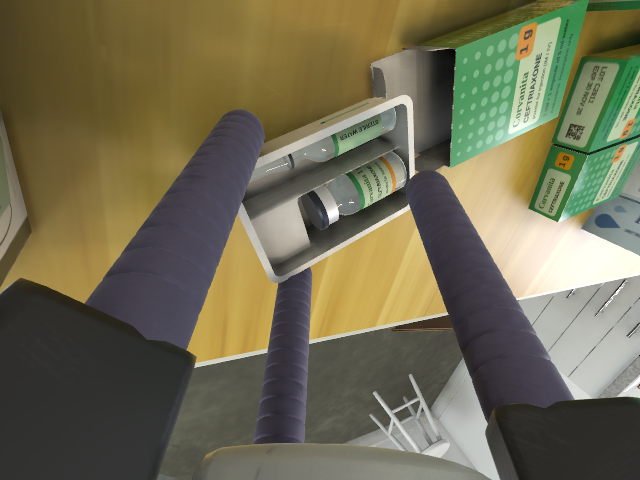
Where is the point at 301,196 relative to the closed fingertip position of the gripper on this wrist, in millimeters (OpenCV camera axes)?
(-10, -3, 14)

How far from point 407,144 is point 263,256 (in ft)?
0.284

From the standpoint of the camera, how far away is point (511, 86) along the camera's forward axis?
0.599 feet

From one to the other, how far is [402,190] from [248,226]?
90mm

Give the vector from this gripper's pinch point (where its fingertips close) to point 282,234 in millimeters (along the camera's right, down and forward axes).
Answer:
(-19, 16, 6)

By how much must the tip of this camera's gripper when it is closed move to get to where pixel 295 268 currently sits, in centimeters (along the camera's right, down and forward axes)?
(-1.3, 3.3, 1.1)

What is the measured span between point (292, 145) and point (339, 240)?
0.193ft

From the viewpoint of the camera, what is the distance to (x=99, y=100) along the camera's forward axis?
0.131 metres

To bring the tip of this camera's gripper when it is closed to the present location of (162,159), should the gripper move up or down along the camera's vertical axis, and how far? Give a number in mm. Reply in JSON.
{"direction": "up", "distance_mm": 21}

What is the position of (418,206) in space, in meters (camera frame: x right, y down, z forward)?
(0.036, -0.012, 0.113)

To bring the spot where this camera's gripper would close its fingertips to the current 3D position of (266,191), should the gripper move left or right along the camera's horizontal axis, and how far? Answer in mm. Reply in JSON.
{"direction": "left", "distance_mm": 26}

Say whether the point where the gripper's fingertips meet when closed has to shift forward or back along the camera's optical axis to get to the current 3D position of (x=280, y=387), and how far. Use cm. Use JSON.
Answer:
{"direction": "back", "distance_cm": 3.1}

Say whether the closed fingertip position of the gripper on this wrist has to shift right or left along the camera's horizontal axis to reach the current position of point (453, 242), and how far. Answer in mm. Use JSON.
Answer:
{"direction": "right", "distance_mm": 38}

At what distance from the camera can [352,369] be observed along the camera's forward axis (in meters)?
1.862

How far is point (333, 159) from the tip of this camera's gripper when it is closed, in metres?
0.027

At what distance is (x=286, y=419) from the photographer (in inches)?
3.99

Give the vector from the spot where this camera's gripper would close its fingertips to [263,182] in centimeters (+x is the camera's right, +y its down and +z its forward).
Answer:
(-2.7, -0.8, 0.4)

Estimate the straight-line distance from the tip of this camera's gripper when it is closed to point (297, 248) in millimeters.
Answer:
30

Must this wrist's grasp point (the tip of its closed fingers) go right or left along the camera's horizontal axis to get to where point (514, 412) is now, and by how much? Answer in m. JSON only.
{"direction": "right", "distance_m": 0.034}

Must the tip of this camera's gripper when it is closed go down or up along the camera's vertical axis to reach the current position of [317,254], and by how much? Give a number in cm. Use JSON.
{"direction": "down", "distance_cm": 2.6}
